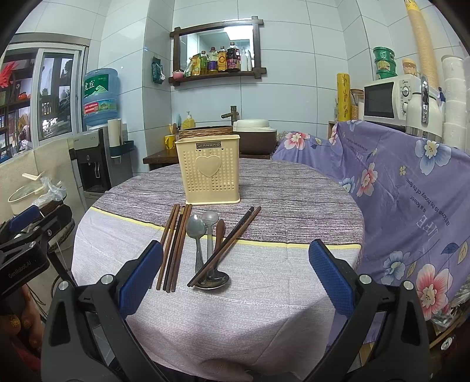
<question>To reach the chopsticks at column 173, row 247, which vertical direction in the picture must the cream holder at column 209, row 173 travel? Answer in JSON.</question>
<answer>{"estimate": "down"}</answer>
<question>is the cream holder at column 209, row 173 too wide for a gripper opening of 0.3 m? Answer in JSON.</question>
<answer>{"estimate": false}</answer>
